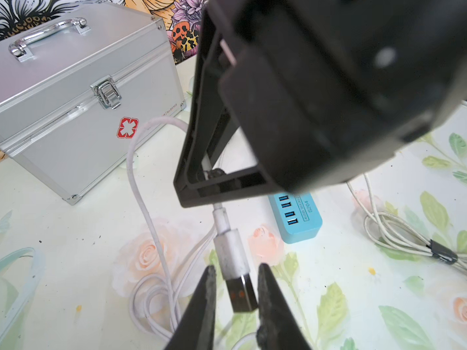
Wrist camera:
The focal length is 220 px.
For the fingertips to meet the silver case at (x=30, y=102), what sideways, vertical and forward/back shift is required (inches)? 9.0 in left, then 1.0 in up, then 7.0 in forward
